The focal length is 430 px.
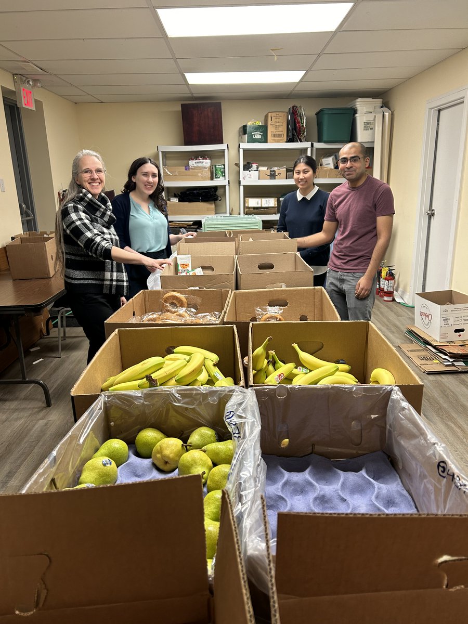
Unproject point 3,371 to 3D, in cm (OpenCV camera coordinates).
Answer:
(-189, 48, 349)

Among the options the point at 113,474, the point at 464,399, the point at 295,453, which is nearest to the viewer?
the point at 113,474

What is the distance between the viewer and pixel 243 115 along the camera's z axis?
6211 mm

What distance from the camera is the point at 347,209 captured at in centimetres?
258

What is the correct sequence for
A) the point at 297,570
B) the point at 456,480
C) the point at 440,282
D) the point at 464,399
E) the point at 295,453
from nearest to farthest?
the point at 297,570 → the point at 456,480 → the point at 295,453 → the point at 464,399 → the point at 440,282

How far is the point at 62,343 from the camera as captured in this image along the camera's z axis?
159 inches

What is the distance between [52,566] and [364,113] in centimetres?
619

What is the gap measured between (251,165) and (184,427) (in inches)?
210

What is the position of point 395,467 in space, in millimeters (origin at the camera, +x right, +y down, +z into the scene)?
(424, 407, 1115)

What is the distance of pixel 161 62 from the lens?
3945 millimetres

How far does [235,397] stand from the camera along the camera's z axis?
1129mm

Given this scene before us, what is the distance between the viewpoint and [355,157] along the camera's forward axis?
7.95 ft

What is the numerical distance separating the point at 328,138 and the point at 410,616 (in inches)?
235

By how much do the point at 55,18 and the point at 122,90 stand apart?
2571 mm

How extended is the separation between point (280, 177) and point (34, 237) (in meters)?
3.39

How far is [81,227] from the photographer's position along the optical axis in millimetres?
2203

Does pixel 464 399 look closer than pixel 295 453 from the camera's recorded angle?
No

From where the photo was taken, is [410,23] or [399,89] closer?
[410,23]

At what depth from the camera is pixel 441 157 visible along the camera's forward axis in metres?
4.56

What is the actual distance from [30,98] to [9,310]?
2.96 metres

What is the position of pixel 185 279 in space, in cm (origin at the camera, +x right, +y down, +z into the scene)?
(-25, -17, 225)

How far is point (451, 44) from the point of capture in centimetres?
361
